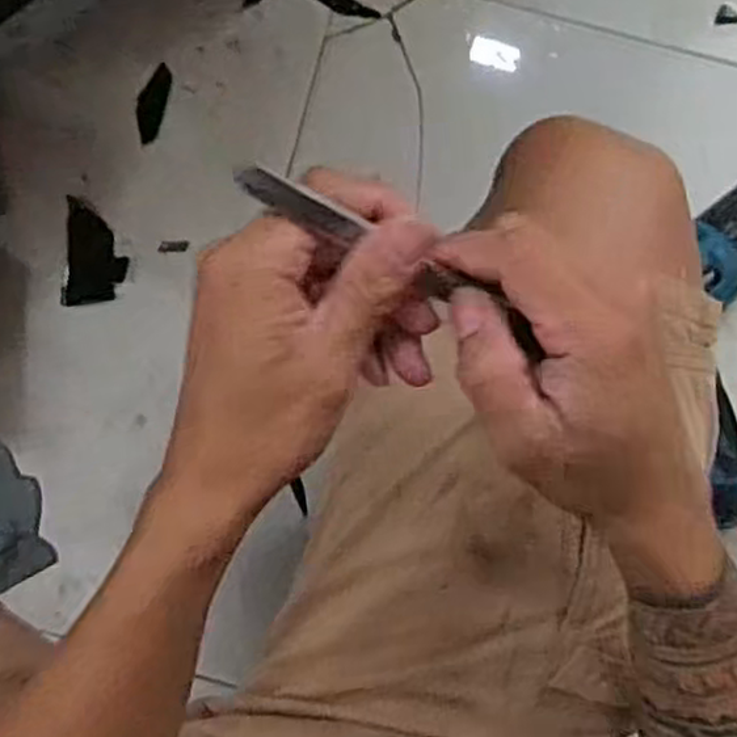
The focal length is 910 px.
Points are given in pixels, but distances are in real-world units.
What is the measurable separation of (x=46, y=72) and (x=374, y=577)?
528 mm

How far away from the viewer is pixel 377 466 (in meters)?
0.48

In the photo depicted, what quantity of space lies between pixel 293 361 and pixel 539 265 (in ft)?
0.27

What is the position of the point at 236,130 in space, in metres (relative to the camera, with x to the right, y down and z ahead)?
(-0.108, -0.195, 0.749)

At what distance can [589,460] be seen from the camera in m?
0.29

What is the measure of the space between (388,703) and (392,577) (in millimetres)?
60

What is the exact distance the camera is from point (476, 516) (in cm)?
44.1

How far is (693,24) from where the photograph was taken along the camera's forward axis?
2.449ft

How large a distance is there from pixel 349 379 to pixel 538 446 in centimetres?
6.4

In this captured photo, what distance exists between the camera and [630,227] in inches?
17.63

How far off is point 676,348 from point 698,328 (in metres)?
0.02

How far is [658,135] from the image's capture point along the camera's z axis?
0.75m

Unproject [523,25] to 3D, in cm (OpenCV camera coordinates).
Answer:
(12.8, -28.3, 75.5)

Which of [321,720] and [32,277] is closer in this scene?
[321,720]

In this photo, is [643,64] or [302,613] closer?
[302,613]

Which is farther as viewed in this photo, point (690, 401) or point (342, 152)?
point (342, 152)

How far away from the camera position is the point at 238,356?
27.8 centimetres

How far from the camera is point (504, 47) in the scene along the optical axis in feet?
2.46

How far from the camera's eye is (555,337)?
0.28 metres

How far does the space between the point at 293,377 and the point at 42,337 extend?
0.54 m

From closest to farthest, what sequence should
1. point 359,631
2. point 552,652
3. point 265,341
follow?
point 265,341 → point 552,652 → point 359,631

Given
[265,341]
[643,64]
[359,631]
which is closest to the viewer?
[265,341]

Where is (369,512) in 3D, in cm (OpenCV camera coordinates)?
(0.0, 7.4, 47.1)
